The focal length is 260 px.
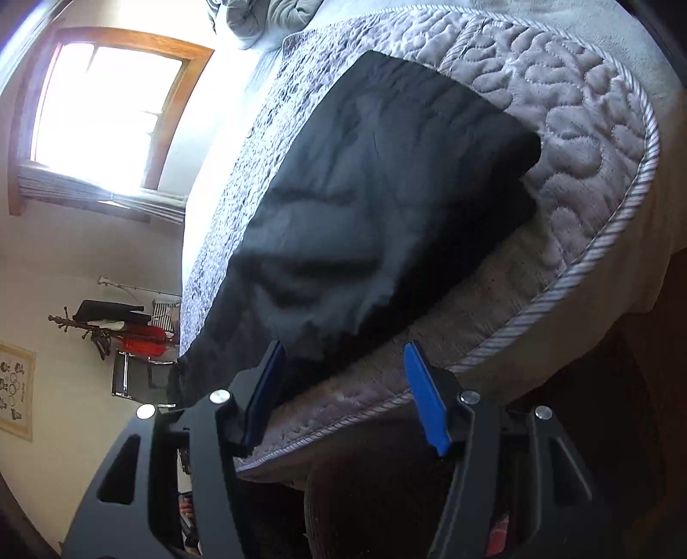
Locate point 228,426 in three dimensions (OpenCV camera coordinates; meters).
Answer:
(-0.035, 0.043, 0.066)

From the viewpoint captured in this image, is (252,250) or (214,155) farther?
(214,155)

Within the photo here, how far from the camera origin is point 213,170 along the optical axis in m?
1.092

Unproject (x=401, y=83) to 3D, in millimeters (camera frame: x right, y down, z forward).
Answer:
(32, -114, 117)

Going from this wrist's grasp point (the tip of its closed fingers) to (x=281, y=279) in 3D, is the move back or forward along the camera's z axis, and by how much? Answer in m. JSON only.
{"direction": "forward", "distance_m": 0.061}

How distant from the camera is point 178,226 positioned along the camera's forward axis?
211.4 centimetres

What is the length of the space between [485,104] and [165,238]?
275.6 centimetres

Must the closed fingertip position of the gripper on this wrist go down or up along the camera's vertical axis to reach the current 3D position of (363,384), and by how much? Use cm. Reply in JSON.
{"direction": "down", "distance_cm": 2.5}

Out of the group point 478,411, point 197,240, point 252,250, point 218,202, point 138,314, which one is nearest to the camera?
point 478,411

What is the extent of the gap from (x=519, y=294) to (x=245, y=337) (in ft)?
0.816

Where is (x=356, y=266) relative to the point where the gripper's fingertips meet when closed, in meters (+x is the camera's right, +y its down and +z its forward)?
(0.004, -0.046, 0.007)

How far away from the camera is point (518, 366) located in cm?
11.3

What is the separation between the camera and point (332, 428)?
0.584 ft

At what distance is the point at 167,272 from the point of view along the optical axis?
2348mm

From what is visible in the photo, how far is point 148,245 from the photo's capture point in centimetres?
206.9

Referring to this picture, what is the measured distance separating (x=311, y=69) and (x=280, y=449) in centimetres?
58.5

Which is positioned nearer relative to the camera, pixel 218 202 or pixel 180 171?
pixel 218 202

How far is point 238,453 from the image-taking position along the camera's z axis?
62mm

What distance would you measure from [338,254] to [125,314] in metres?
2.415

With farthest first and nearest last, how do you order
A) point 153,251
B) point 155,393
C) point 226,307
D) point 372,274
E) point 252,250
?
point 153,251 → point 155,393 → point 226,307 → point 252,250 → point 372,274

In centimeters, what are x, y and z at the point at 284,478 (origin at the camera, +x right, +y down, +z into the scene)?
(-9.9, 31.5, 33.6)

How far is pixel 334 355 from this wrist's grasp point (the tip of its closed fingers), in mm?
23

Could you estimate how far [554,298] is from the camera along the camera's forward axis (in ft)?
0.282

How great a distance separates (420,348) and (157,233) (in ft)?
8.932

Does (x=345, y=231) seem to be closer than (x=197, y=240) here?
Yes

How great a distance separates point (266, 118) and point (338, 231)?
586mm

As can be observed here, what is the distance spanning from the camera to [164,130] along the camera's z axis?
149.0 cm
